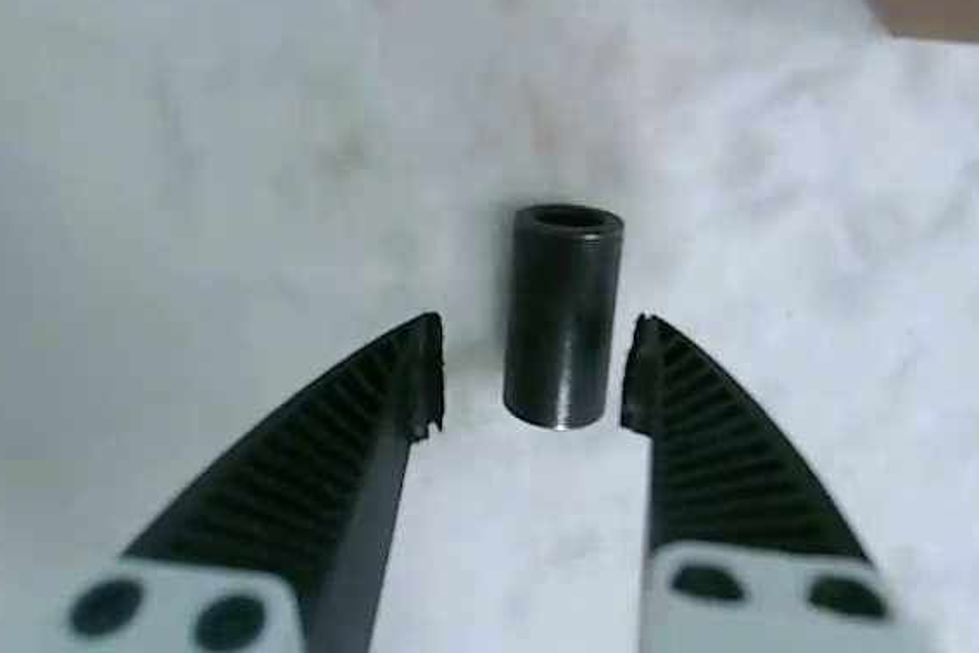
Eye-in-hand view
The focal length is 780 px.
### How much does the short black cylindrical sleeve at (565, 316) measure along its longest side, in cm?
3.6

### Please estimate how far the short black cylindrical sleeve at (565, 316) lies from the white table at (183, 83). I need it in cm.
7.2

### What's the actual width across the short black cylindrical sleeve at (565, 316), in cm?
1.7

